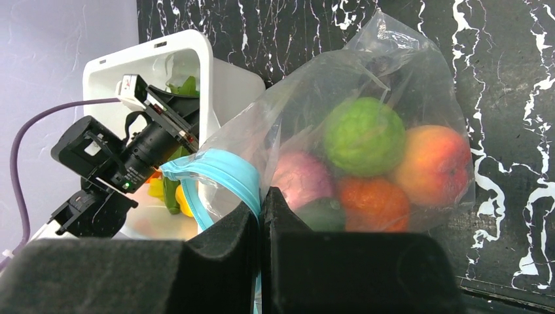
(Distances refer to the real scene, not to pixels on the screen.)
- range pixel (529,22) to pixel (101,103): 703 millimetres
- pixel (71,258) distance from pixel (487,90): 355 millimetres
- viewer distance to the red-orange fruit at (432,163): 250 millimetres
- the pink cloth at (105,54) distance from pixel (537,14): not in this picture
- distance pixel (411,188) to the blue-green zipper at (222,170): 194 millimetres
